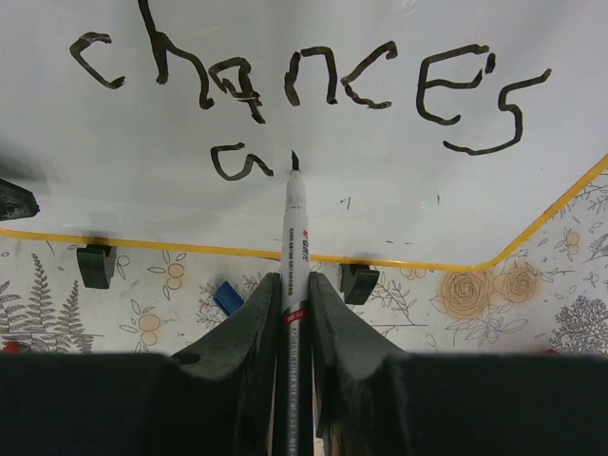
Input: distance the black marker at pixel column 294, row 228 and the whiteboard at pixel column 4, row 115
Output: 119 millimetres
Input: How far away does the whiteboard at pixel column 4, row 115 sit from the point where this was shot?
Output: 154 millimetres
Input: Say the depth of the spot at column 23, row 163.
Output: 175 millimetres
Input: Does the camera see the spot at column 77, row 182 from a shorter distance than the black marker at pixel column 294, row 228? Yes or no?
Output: no
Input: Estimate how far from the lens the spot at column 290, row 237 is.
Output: 153 millimetres
